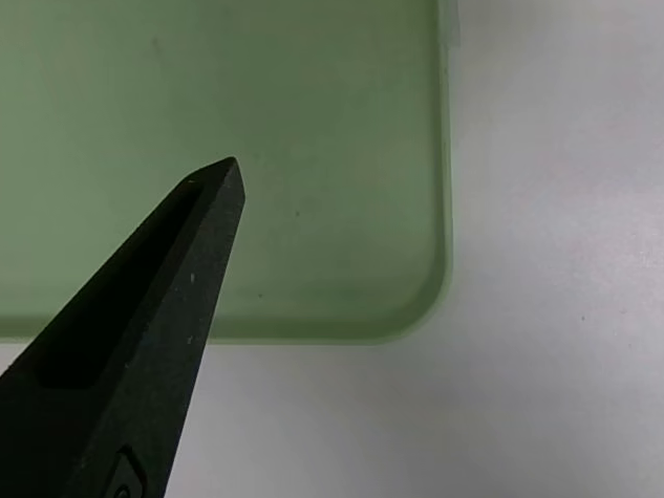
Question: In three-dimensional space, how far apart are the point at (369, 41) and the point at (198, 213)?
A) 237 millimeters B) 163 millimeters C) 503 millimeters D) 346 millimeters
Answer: B

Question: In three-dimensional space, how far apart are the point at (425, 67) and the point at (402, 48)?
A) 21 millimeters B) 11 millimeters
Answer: B

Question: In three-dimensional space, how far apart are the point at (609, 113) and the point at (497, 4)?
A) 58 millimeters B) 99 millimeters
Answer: A

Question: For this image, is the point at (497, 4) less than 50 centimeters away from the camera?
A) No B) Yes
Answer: B

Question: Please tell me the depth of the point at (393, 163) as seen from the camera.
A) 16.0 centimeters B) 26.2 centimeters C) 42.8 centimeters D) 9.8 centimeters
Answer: B

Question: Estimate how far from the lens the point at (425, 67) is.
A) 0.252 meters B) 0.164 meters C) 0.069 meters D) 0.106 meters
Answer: A

